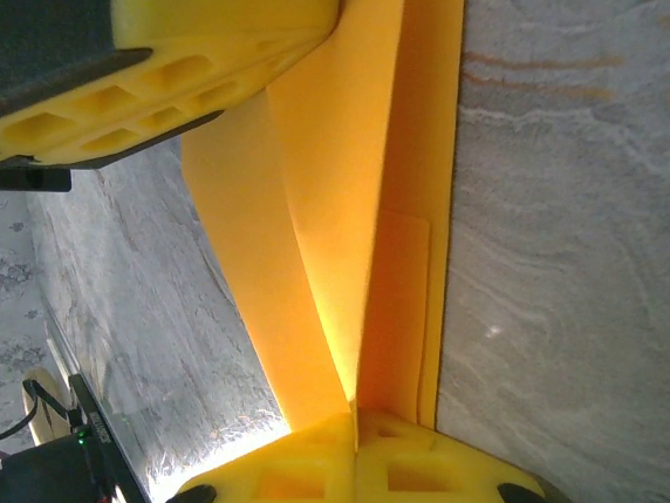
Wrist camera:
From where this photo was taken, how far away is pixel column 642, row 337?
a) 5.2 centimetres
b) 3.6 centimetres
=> a) 5.2 centimetres
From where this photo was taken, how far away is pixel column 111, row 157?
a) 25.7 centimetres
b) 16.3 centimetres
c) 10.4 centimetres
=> c) 10.4 centimetres
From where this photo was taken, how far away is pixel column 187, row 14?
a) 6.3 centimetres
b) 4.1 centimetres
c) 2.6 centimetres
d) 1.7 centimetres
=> a) 6.3 centimetres
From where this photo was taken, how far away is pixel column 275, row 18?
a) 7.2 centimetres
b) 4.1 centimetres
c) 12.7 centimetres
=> a) 7.2 centimetres
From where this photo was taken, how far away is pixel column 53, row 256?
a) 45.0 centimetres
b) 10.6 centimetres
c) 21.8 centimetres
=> a) 45.0 centimetres
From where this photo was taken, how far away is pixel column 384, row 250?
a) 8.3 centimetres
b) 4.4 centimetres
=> a) 8.3 centimetres
